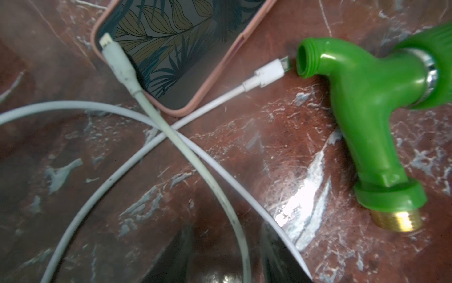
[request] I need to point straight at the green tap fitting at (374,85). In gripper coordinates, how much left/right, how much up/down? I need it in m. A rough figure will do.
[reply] Move the gripper 0.08 metres to the right and 0.07 metres up.
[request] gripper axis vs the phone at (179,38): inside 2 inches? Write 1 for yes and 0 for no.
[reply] 0
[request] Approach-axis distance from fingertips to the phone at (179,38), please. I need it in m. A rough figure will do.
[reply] Close to 0.05 metres.
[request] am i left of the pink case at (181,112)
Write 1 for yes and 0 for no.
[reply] 0
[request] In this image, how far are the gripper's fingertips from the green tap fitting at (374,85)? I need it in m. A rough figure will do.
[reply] Distance is 0.11 metres.
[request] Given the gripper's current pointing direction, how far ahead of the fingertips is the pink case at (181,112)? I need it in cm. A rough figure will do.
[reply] Still 3 centimetres.
